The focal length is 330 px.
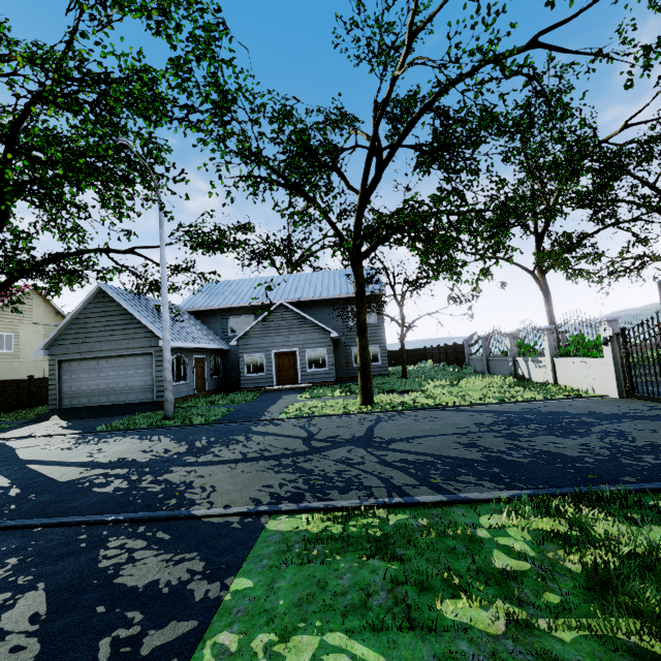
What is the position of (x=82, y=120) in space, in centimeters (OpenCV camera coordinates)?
(-834, -706, 1110)

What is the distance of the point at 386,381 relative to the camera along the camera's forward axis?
63.6ft

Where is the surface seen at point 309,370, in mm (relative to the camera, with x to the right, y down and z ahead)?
(-1350, 2536, 21078)

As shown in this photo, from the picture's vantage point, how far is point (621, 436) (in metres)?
6.52

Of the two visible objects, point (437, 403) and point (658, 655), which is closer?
point (658, 655)

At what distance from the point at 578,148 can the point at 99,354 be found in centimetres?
3005

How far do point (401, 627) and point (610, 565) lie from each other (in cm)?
197

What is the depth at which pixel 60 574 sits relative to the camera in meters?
3.30

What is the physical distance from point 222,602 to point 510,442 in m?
6.04

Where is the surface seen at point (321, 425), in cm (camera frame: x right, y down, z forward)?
(-26, 285, 997)

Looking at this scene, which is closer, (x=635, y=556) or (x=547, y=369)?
(x=635, y=556)

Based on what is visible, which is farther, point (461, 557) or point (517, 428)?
point (517, 428)

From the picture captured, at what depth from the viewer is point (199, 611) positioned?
8.57 feet

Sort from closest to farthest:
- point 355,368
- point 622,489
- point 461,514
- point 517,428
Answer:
point 461,514 < point 622,489 < point 517,428 < point 355,368

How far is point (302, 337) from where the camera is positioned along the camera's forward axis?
21.3 meters

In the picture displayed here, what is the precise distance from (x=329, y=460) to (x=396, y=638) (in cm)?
433

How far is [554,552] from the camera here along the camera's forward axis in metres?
3.01

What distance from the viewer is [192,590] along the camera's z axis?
2.89 meters

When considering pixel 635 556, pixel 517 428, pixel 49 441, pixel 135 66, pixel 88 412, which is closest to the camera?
pixel 635 556

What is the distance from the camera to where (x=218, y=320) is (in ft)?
81.1

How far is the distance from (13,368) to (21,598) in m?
30.5

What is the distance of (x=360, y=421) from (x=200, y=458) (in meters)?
4.61

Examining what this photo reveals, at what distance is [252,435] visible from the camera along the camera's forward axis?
9297 millimetres
